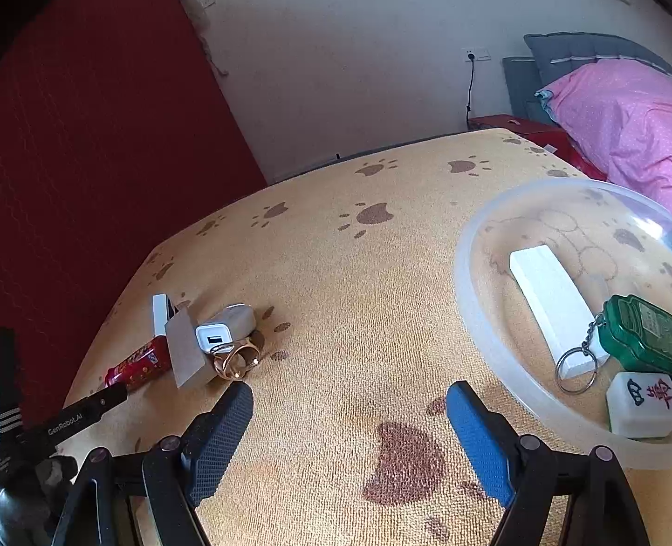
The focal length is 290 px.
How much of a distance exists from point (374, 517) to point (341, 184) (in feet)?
1.221

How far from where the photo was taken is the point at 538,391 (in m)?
0.081

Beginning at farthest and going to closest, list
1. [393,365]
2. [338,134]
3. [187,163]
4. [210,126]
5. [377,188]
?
1. [338,134]
2. [210,126]
3. [187,163]
4. [377,188]
5. [393,365]

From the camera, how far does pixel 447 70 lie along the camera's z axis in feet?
3.936

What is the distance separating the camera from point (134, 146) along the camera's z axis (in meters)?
0.602

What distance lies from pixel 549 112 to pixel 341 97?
1.089m

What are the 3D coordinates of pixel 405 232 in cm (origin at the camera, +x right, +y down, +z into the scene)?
(6.1, -3.6, 24.7)

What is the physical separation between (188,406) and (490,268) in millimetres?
246

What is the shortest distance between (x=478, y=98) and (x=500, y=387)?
1.717 metres

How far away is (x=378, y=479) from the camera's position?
0.353ft

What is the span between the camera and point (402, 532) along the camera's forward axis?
8.3 cm

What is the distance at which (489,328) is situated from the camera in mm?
112

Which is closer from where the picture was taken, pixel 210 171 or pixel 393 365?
pixel 393 365

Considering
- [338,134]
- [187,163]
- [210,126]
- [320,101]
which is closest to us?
[187,163]

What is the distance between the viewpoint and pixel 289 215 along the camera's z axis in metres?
0.364

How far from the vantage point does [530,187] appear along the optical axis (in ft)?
0.606

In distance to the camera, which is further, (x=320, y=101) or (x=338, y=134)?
(x=338, y=134)

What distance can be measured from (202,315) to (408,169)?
0.304 metres

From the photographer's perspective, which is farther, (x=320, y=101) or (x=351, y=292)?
(x=320, y=101)

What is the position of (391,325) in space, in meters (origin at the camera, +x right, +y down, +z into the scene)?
(0.035, 0.033, 0.176)

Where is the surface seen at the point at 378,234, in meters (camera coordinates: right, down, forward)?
(0.038, -0.036, 0.259)

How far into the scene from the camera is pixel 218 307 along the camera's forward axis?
0.869ft

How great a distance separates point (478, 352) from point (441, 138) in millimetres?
413
